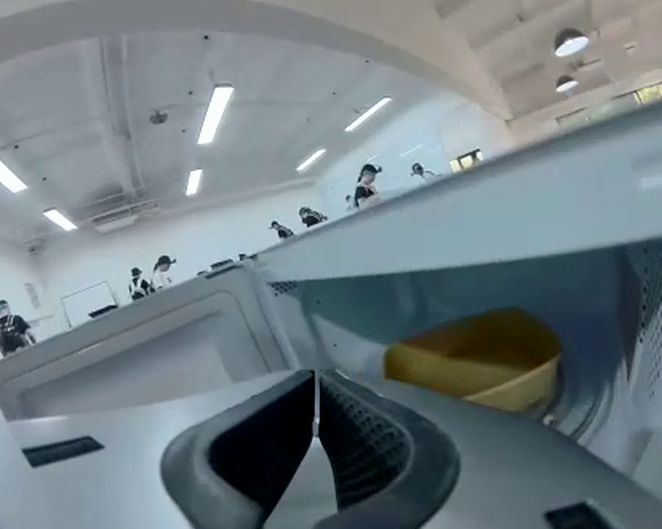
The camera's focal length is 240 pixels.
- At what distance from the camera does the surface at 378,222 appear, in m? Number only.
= 0.109
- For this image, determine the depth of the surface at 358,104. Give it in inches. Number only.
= 172.6
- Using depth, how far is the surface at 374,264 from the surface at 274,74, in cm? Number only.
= 398.5
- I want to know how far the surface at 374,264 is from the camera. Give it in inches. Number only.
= 4.7
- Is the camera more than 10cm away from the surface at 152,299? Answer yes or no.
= Yes.
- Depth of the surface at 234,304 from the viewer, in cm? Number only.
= 23.1
